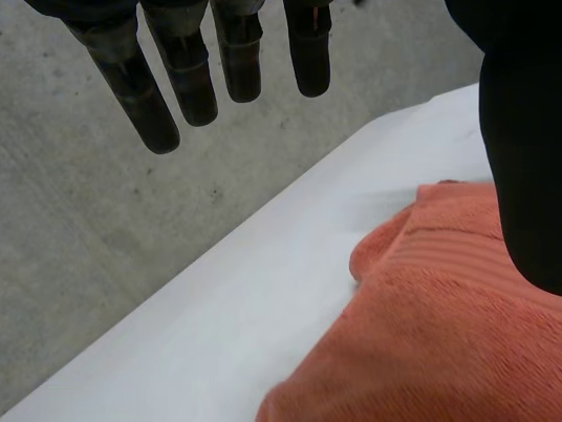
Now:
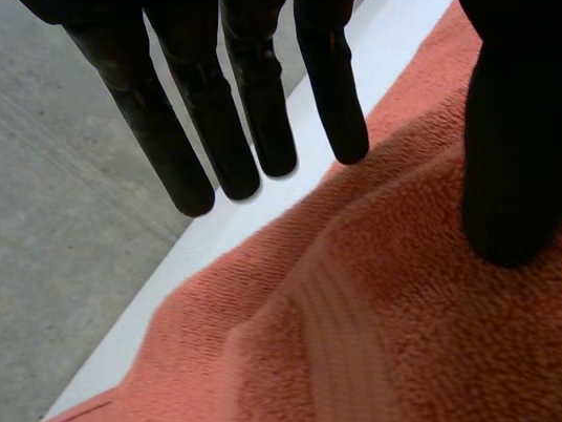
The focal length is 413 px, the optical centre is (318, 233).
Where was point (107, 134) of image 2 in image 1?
[114, 214]
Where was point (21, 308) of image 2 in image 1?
[14, 331]
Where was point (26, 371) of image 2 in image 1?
[4, 377]
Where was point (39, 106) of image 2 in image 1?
[70, 187]
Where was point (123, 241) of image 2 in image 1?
[102, 295]
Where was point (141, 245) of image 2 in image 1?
[114, 300]
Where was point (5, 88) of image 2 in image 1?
[51, 172]
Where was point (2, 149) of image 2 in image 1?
[35, 216]
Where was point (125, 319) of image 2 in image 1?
[83, 358]
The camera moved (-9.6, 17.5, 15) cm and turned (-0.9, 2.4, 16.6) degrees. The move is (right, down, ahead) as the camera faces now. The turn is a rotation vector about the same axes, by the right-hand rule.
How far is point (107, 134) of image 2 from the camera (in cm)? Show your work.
In image 1: (114, 214)
Lens distortion: small
Corrected for the turn = (114, 214) rotated by (0.9, -2.4, -16.6) degrees = (95, 270)
Disparity in y = 270 − 134 = 136 px
Pixels from centre = 270 − 233 = 37 px
Depth = (focal length × move down − pixels from centre × move ahead) ÷ disparity = (413 × 17.5 − 37 × 15) ÷ 136 = (7227.5 − 555) ÷ 136 = 6672.5 ÷ 136 = 49.1 cm
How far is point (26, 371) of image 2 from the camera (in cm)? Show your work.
In image 1: (4, 377)
Lens distortion: small
Corrected for the turn = (4, 377) rotated by (0.9, -2.4, -16.6) degrees = (34, 462)
Disparity in y = 462 − 371 = 91 px
Pixels from centre = 462 − 233 = 229 px
Depth = (focal length × move down − pixels from centre × move ahead) ÷ disparity = (413 × 17.5 − 229 × 15) ÷ 91 = (7227.5 − 3435) ÷ 91 = 3792.5 ÷ 91 = 41.7 cm
